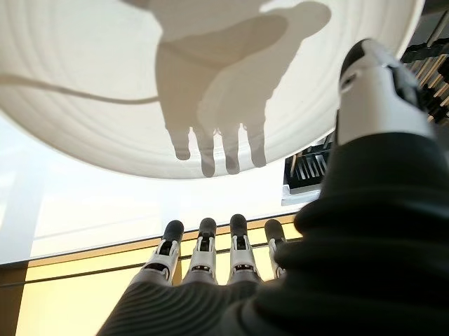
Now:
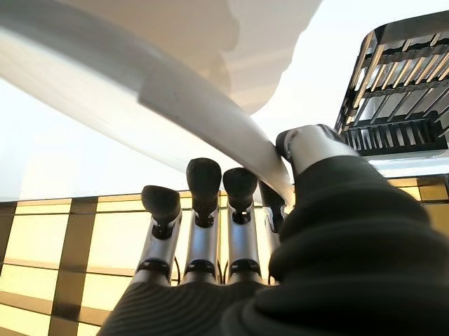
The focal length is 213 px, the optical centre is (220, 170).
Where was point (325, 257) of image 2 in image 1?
on the gripper
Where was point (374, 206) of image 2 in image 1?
on the gripper
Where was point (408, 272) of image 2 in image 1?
on the gripper
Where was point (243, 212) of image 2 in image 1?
moved
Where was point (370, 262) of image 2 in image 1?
on the gripper
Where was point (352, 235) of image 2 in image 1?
on the gripper
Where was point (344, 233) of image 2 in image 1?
on the gripper
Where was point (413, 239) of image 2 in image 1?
on the gripper
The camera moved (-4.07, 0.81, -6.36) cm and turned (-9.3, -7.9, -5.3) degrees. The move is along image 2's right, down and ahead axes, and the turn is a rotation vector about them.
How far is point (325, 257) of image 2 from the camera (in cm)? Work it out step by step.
Same point in image 1: it moves with the camera, so can't triangulate
Depth ≈ 4.4 cm
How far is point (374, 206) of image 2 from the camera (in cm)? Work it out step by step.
Same point in image 1: it moves with the camera, so can't triangulate
Depth ≈ 4.8 cm
